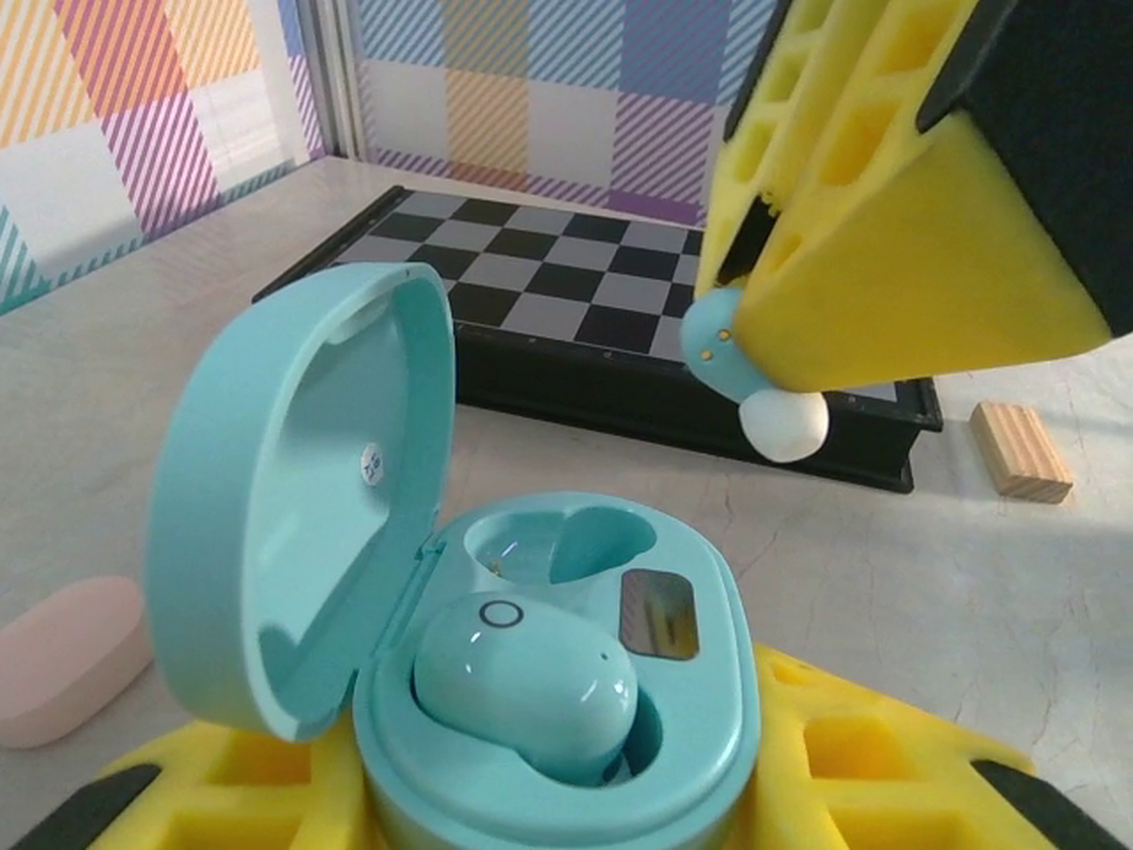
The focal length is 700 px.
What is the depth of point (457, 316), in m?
0.373
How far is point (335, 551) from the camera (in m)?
0.080
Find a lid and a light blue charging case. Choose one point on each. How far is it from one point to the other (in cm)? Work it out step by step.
Lid: at (305, 459), depth ≈ 7.5 cm
Light blue charging case: at (301, 567), depth ≈ 7.2 cm
Offset across the image ≈ 1.1 cm
Depth offset = 7.5 - 7.2 = 0.3 cm
Straight-line distance = √(offset across the image² + depth offset²) = √(1.1² + 0.3²) = 1.1 cm
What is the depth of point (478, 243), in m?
0.444
